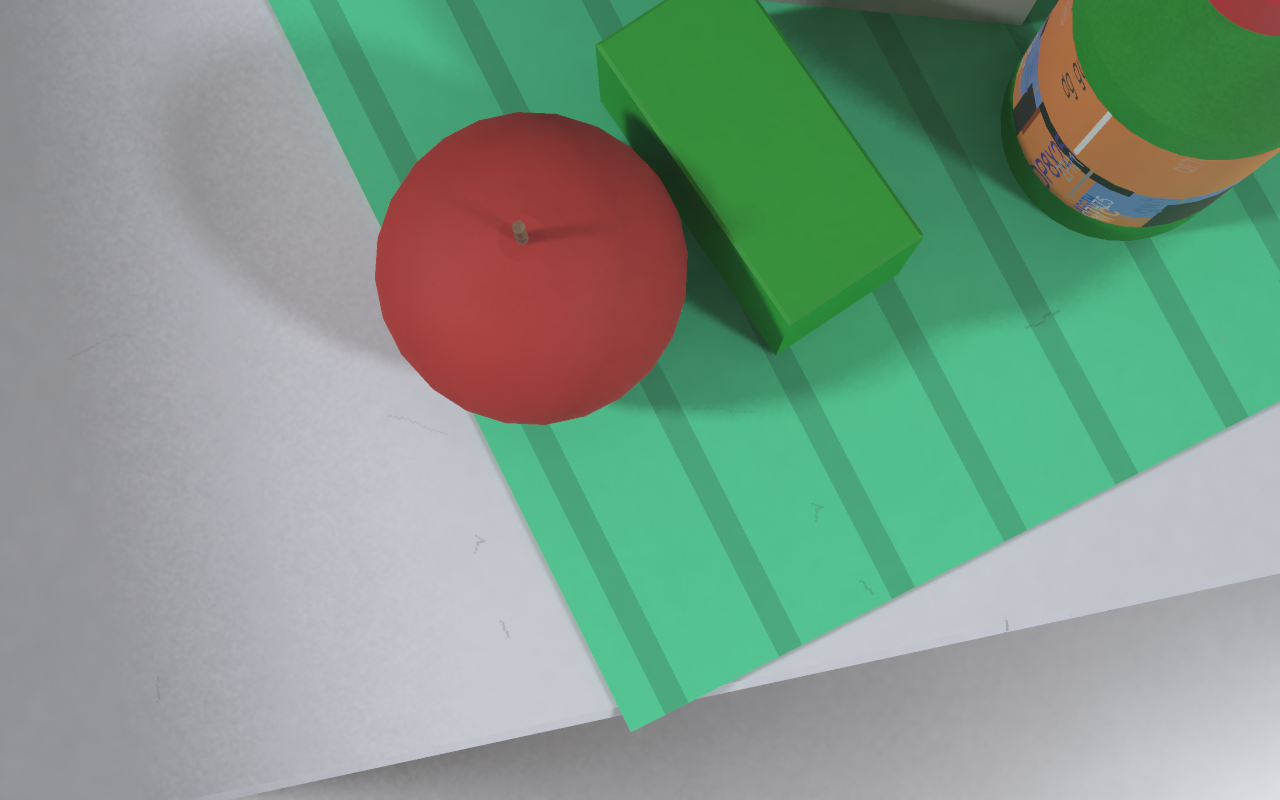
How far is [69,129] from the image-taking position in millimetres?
425

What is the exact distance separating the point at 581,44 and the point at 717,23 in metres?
0.05

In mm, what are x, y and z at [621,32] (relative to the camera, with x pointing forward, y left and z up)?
(381, 4, 77)

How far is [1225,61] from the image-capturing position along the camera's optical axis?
321 millimetres

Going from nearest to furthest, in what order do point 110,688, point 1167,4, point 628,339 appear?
point 1167,4, point 628,339, point 110,688

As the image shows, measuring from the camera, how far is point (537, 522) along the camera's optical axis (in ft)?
1.35

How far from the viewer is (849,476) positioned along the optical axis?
412mm

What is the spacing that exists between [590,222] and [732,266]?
4.6cm

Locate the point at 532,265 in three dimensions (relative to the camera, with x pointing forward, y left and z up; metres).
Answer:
(0.356, 0.021, 0.026)

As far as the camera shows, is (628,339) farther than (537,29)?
No

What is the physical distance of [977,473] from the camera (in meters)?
0.41

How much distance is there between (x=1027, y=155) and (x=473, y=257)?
0.13 metres

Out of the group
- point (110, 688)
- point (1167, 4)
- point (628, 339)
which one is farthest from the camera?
point (110, 688)

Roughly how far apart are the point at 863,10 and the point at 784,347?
8.4cm

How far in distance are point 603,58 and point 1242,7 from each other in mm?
134

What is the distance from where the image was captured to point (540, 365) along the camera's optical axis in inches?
14.27

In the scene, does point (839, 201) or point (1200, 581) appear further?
point (1200, 581)

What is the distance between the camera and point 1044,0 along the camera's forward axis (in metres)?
0.43

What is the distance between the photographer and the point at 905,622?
409mm

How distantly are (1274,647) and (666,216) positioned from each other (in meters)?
0.81

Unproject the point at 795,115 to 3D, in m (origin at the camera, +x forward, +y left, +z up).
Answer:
(0.379, -0.033, 0.059)

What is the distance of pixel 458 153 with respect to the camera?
0.37 m
